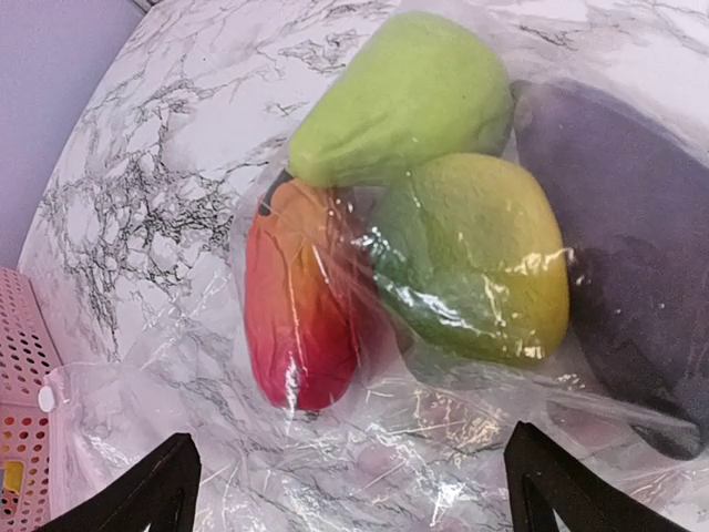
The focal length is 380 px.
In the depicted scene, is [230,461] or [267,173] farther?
[267,173]

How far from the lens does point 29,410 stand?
0.201 metres

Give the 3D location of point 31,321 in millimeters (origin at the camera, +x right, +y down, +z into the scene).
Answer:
(-325, 61, 298)

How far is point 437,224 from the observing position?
0.094m

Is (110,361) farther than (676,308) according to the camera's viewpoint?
Yes

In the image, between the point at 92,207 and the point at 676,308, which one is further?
the point at 92,207

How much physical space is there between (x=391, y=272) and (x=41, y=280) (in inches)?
17.89

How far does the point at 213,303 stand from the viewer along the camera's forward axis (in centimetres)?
21.3

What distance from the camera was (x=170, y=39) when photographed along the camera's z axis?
0.373 meters

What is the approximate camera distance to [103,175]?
1.100 feet

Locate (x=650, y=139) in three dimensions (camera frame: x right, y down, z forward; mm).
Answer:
(82, -34, 77)

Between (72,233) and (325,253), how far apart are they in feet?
1.161

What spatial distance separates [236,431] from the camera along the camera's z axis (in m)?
0.183

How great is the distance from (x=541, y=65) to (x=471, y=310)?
156 mm

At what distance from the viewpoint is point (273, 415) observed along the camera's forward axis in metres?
0.177

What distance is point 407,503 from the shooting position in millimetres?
138

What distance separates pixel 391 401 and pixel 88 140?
1.567ft

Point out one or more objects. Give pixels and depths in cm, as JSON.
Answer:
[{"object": "red-orange fruit", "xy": [299, 299], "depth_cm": 13.1}, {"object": "green-yellow mango", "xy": [476, 256], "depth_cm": 8.8}, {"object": "purple eggplant", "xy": [625, 211], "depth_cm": 7.6}, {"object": "green pear", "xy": [404, 93], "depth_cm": 11.3}]
